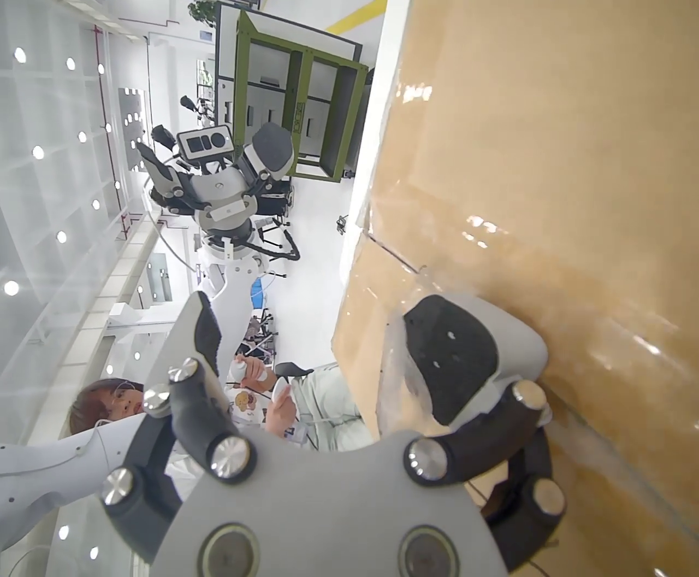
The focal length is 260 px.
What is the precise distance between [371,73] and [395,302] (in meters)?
1.729

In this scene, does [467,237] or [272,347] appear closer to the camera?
[467,237]

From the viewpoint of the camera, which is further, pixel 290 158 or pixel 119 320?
pixel 119 320

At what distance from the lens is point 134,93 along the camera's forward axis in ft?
15.948

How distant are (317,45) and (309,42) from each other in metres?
0.046

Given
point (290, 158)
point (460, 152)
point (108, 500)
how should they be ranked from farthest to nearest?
point (290, 158)
point (460, 152)
point (108, 500)

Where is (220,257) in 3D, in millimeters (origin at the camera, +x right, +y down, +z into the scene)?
(-171, -33, 365)

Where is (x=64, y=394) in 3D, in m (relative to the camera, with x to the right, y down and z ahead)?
(-4.096, 1.679, 3.517)

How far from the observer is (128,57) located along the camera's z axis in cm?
459.1

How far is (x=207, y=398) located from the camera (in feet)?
0.232

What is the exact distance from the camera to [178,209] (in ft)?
0.887

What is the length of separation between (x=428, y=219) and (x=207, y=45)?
22.741 feet

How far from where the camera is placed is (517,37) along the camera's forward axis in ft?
0.228

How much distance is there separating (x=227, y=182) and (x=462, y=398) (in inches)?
12.11

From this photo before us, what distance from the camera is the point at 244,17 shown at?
1097 mm

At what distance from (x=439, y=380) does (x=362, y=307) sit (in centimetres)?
9.5

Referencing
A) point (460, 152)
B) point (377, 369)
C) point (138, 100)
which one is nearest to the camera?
point (460, 152)

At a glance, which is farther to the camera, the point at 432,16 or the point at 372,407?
the point at 372,407

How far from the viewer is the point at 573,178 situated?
61 millimetres

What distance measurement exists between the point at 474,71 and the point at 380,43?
43.1 cm

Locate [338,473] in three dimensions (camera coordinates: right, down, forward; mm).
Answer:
(-1, 41, 54)

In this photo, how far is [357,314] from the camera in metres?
0.183

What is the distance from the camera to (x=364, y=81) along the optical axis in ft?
4.657
